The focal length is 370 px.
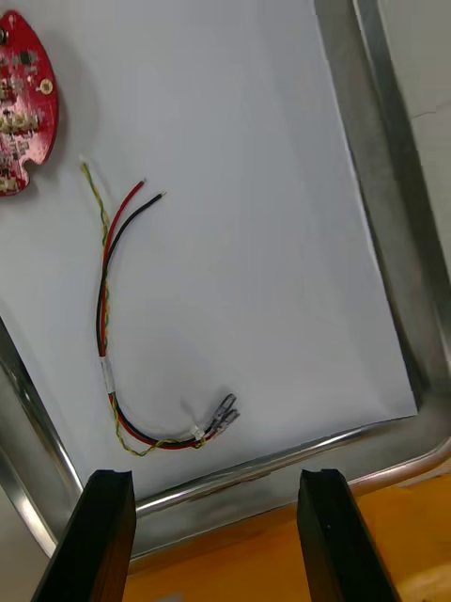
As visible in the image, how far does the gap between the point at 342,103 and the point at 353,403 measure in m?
0.169

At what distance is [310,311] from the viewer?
21.2cm

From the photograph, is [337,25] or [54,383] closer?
[337,25]

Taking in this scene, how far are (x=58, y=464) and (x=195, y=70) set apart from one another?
234 millimetres

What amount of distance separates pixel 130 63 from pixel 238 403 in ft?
0.630

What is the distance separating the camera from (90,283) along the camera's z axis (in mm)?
205

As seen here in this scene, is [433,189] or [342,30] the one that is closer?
[342,30]

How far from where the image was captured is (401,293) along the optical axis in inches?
8.03

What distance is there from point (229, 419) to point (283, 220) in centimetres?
12.2

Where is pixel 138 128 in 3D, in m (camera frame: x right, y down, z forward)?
(-0.040, -0.088, 0.188)

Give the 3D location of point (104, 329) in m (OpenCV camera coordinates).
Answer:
(-0.064, 0.016, 0.211)

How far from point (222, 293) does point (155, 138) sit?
88 millimetres

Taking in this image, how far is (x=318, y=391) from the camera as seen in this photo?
223 mm

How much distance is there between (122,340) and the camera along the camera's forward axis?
21.3 centimetres

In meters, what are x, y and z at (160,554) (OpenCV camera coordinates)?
(-0.034, 0.149, 0.215)

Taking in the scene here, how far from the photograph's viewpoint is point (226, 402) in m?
0.223

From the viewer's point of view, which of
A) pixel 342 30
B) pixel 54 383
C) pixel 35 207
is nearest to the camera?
pixel 342 30

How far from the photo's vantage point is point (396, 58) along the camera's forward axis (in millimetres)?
187

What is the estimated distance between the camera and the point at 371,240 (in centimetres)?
20.4

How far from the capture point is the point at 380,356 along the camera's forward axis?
0.219 meters

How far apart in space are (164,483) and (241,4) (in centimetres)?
26.9

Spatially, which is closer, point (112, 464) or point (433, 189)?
point (433, 189)

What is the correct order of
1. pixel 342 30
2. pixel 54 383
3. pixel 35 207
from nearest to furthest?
pixel 342 30 < pixel 35 207 < pixel 54 383
